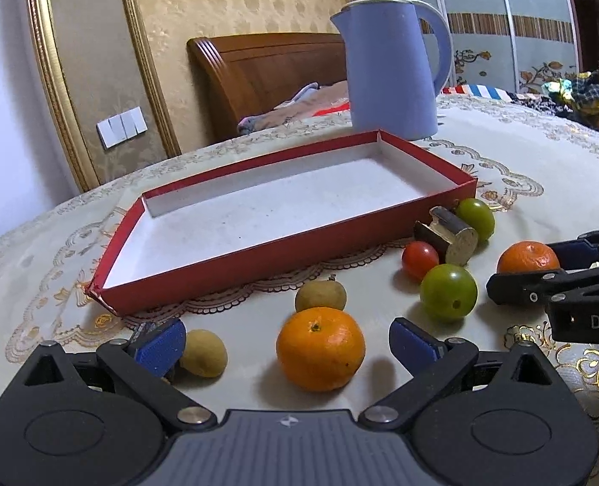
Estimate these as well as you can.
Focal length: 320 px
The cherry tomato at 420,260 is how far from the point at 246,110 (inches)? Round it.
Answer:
48 inches
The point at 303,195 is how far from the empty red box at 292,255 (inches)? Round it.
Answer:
5 inches
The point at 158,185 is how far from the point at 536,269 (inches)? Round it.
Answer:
21 inches
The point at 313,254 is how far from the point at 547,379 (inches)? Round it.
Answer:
7 inches
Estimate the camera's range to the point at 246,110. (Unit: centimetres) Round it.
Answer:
123 centimetres, roughly.
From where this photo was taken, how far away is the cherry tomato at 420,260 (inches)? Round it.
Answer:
8 inches.
